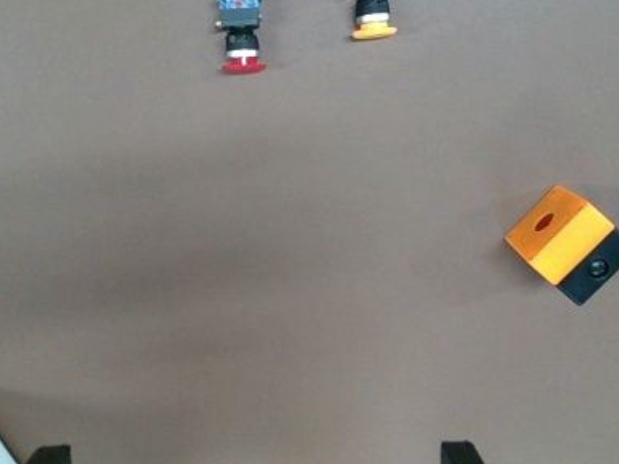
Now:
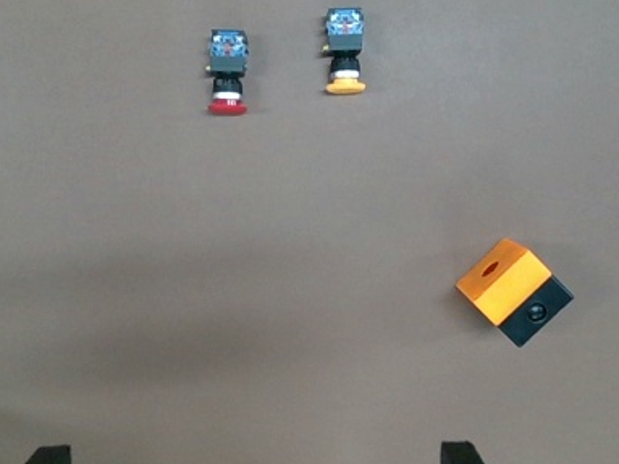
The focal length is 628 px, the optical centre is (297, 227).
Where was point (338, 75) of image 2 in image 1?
[365, 19]
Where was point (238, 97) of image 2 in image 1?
[254, 54]
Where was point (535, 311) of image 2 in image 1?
[597, 267]
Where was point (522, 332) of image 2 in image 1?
[583, 290]
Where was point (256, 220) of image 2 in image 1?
[285, 186]
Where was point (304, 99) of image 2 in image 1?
[328, 48]
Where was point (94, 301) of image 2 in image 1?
[121, 283]
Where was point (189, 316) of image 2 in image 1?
[223, 291]
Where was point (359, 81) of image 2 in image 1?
[389, 24]
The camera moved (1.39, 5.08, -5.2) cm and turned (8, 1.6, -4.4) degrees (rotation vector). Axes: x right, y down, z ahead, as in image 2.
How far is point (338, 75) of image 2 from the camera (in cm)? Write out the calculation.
In image 1: (365, 19)
Lens distortion: small
Without the rotation = (365, 19) rotated by (-8, -1.6, 4.4) degrees = (357, 118)
Parallax in y = 118 − 75 = 43 px
Pixels from centre = 118 − 227 = -109 px
Depth = (focal length × move down − pixels from centre × move ahead) / parallax = (628 × 5.08 − (-109) × (-5.2)) / 43 = (3190.24 − 566.8) / 43 = 2623.44 / 43 = 61.0 cm
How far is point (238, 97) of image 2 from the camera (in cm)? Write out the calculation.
In image 1: (254, 54)
Lens distortion: small
Without the rotation = (254, 54) rotated by (-8, -1.6, 4.4) degrees = (248, 142)
Parallax in y = 142 − 97 = 45 px
Pixels from centre = 142 − 227 = -85 px
Depth = (focal length × move down − pixels from centre × move ahead) / parallax = (628 × 5.08 − (-85) × (-5.2)) / 45 = (3190.24 − 442) / 45 = 2748.24 / 45 = 61.1 cm
